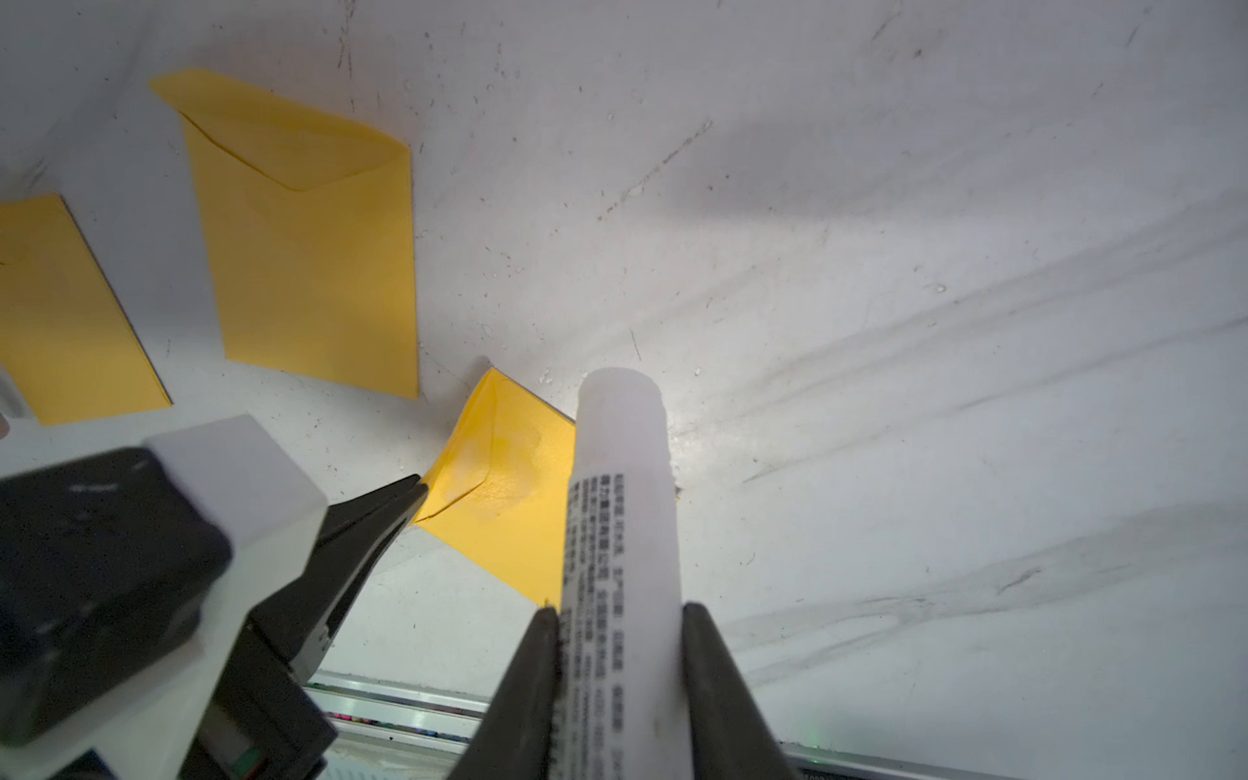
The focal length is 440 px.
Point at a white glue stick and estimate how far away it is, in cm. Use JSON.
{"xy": [621, 702], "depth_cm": 6.8}
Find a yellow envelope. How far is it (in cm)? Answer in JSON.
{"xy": [301, 177], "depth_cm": 19.5}
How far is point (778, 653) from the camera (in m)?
0.248
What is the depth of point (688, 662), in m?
0.075
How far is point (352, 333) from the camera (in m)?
0.219
